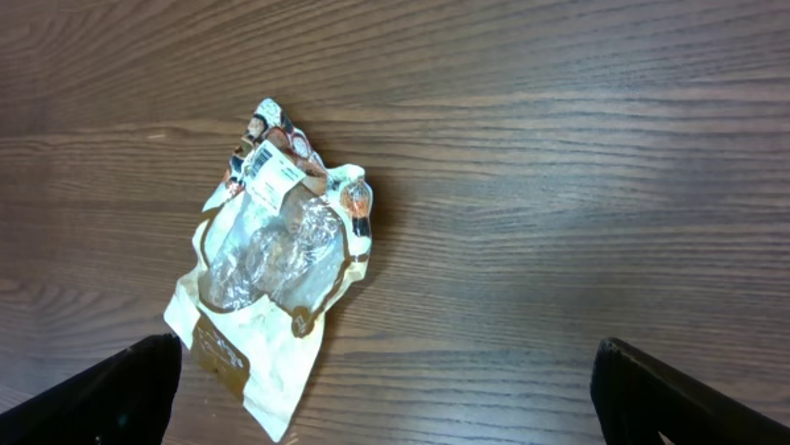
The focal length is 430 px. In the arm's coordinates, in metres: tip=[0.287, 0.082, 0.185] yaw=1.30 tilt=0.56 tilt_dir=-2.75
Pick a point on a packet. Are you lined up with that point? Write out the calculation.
Packet: pixel (282, 238)
Spot straight below the gripper: (492, 261)
Offset right in the picture ~ -0.140 m
Offset up in the picture ~ 0.013 m
Picture right, in the arm's axes = (cos(yaw), sin(yaw)) = (cos(1.30), sin(1.30)) = (0.267, 0.964)
Picture up, in the arm's axes = (-sin(yaw), cos(yaw)) = (-0.964, 0.267)
Move = offset right * picture right + offset up * picture up = -0.140 * (0.267, 0.964) + 0.013 * (-0.964, 0.267) = (-0.050, -0.131) m
Target = tip + move = (0.287, 0.082) + (-0.050, -0.131) = (0.237, -0.049) m
Length of the move = sqrt((-0.050)**2 + (-0.131)**2) = 0.140 m
Lined up (within 0.02 m)? 0.140 >= 0.02, so no
